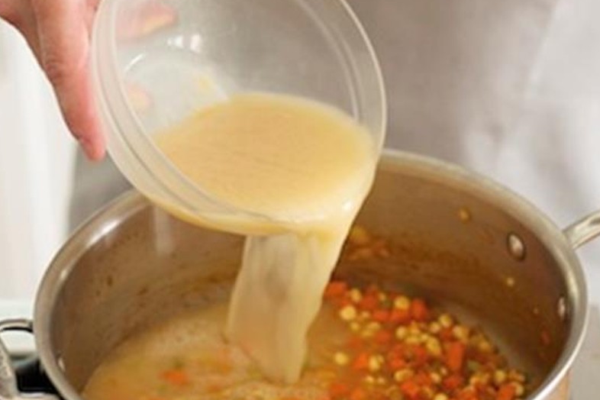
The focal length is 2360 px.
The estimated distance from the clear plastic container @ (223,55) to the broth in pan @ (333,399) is 19 cm.
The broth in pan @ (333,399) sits 119 cm from the camera.
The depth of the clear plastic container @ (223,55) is 122 cm.
